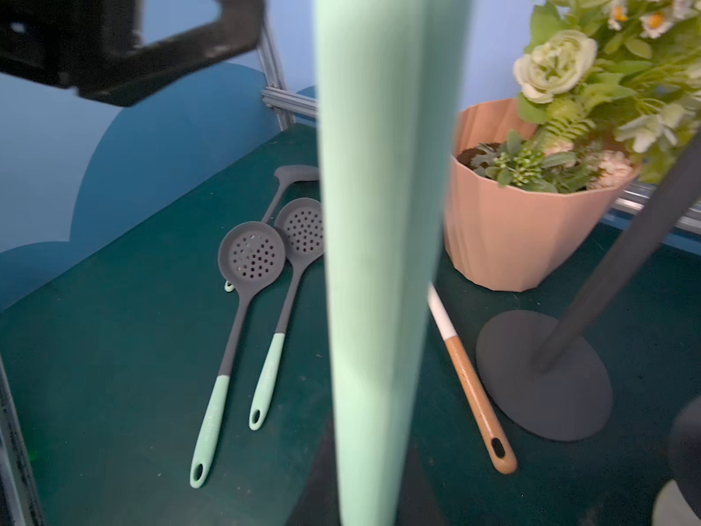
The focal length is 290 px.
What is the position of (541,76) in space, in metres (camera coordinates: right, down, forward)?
(0.170, -0.155, 0.253)

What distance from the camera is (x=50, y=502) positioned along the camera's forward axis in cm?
33.6

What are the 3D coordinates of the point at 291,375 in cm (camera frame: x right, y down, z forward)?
(-7.5, 13.2, 38.6)

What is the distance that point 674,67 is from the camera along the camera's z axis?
0.214m

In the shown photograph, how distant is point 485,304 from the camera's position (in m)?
0.414

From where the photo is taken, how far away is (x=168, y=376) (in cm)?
40.4

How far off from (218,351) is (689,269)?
0.667 metres

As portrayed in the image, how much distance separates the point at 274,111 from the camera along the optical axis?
0.779 metres

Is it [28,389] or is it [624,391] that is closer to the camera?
[624,391]

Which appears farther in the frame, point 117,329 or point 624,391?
point 117,329

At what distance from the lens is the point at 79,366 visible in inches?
16.98

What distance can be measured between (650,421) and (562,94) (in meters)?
0.321

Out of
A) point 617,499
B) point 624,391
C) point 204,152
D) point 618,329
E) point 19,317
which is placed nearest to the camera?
point 617,499

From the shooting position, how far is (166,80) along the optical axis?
11.4cm

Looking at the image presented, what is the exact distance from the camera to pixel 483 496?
0.292 metres

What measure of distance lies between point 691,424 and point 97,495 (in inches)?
21.60

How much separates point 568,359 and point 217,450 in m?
0.417
